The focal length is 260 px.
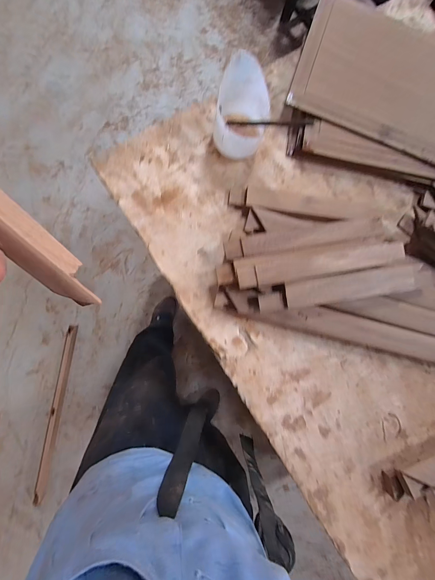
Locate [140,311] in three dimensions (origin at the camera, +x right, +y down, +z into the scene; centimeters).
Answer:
(-35.0, 10.0, 120.1)

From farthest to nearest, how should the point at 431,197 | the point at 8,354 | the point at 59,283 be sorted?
the point at 8,354 → the point at 431,197 → the point at 59,283

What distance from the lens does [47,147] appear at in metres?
1.199

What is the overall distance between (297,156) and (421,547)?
2.639 ft

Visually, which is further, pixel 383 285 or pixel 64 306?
pixel 64 306

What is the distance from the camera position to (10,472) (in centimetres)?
110.7

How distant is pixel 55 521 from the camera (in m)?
0.390

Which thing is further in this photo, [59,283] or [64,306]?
[64,306]

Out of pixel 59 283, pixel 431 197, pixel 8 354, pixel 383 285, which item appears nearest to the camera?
pixel 59 283

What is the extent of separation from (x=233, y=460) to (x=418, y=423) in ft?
1.353

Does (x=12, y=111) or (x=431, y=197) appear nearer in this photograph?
(x=431, y=197)

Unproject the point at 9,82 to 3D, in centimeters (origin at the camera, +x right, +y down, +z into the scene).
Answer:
(-93.5, -93.1, 118.8)

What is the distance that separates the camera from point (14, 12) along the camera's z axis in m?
1.198

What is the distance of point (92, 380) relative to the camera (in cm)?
116.6

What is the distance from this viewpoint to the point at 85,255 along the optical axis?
1198 mm

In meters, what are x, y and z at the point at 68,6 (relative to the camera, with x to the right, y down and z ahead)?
(-0.688, -1.307, 1.220)

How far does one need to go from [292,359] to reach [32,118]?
1.507m

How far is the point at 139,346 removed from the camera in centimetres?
89.3

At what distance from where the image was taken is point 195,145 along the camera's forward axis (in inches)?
20.23

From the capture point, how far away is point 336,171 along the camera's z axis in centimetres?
54.2

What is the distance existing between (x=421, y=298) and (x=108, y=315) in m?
1.113

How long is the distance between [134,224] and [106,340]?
2.732ft

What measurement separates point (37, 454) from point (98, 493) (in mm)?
984
